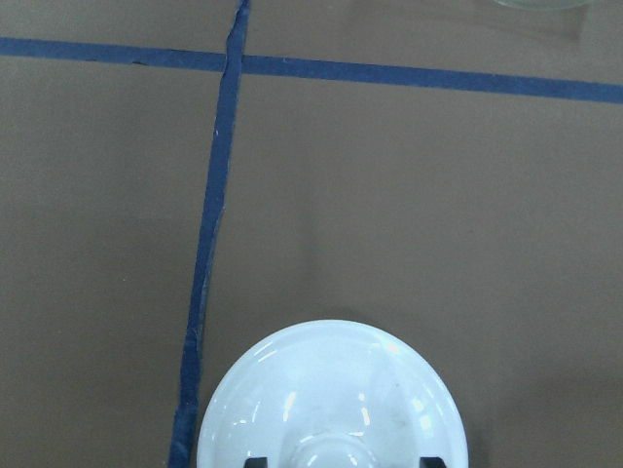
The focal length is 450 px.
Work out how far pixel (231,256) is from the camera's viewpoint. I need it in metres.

I'd say 0.211 m.

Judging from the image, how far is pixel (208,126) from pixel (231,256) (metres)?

I'd say 0.066 m.

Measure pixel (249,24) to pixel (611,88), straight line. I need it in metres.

My estimate is 0.181 m.

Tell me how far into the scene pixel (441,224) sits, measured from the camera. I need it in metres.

Roughly 0.210 m.

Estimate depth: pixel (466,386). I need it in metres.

Looks like 0.198 m.

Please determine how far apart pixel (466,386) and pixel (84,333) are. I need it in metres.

I'd say 0.174 m.

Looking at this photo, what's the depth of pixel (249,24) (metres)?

Roughly 0.228 m from the viewpoint.

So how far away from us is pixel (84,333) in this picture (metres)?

0.207 m.

